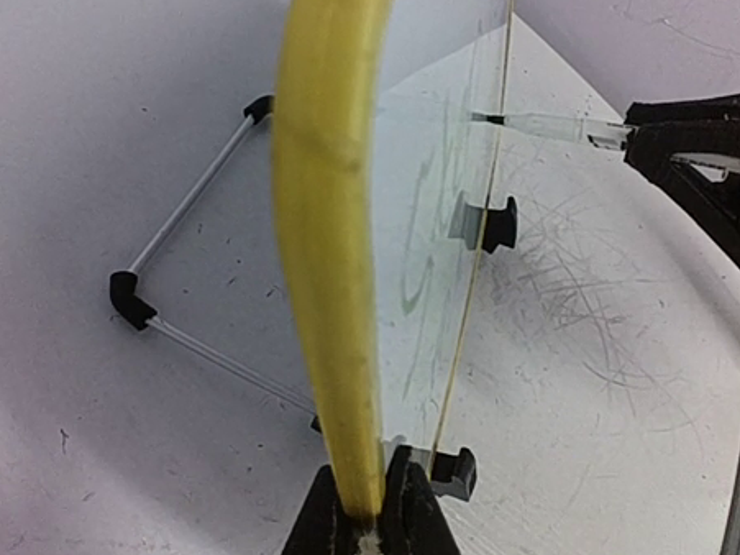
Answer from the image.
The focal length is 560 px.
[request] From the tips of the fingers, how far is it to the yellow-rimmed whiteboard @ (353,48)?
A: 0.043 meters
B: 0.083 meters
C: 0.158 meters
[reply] B
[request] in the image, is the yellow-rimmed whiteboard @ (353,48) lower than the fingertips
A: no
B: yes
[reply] A
